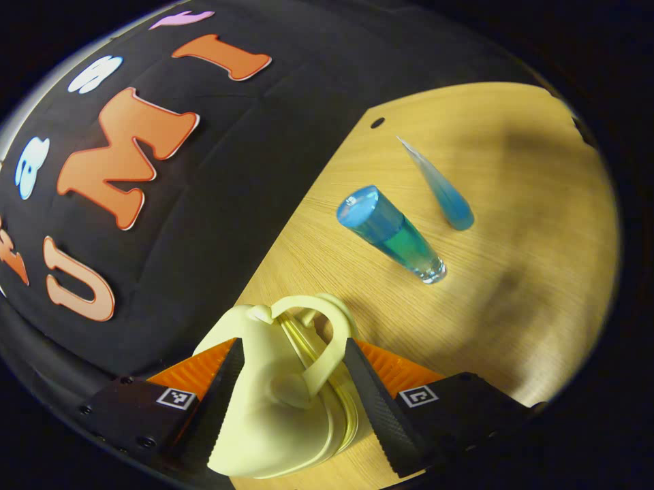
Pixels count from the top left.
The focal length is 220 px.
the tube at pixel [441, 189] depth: 18.6 cm
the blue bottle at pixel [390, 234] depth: 15.9 cm
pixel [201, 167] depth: 49.2 cm
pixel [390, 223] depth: 15.3 cm
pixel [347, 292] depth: 33.2 cm
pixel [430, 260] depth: 19.6 cm
